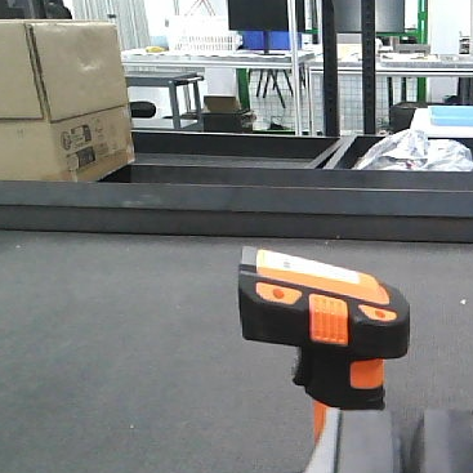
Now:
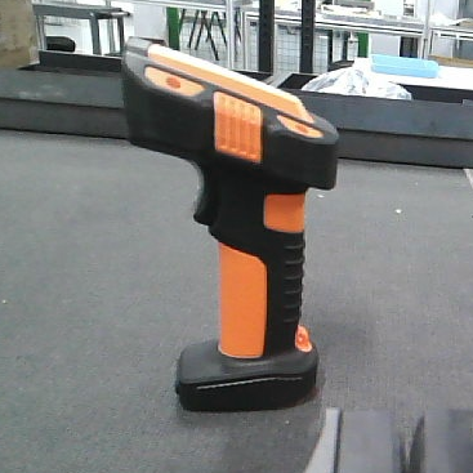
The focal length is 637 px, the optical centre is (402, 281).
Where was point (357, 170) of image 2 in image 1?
[423, 255]
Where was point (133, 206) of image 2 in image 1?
[228, 314]
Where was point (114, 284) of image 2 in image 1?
[219, 402]
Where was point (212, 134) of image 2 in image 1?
[308, 329]
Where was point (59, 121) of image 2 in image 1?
[158, 224]
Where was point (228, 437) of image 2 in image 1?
out of view
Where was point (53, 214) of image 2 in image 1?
[162, 328]
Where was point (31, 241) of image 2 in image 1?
[147, 359]
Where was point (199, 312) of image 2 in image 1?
[292, 430]
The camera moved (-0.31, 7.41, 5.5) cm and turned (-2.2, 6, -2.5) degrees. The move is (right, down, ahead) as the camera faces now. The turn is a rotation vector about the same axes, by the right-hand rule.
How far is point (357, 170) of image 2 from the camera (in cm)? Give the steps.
In image 1: (423, 255)
Lens distortion: small
Without the rotation = (423, 255) rotated by (2.2, -6, 2.5) degrees = (358, 230)
Disparity in y = 230 − 170 = 60 px
Pixels from centre = 230 − 281 = -51 px
Depth = (focal length × move down − pixels from centre × move ahead) / disparity = (637 × 7.41 − (-51) × 5.5) / 60 = (4720.17 − (-280.5)) / 60 = 5000.67 / 60 = 83.3 cm
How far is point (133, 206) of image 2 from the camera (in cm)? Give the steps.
In image 1: (228, 314)
Lens distortion: small
Without the rotation = (228, 314) rotated by (2.2, -6, 2.5) degrees = (153, 281)
Disparity in y = 281 − 206 = 75 px
Pixels from centre = 281 − 281 = 0 px
Depth = (focal length × move down − pixels from centre × move ahead) / disparity = (637 × 7.41 − 0 × 5.5) / 75 = (4720.17 − 0) / 75 = 4720.17 / 75 = 62.9 cm
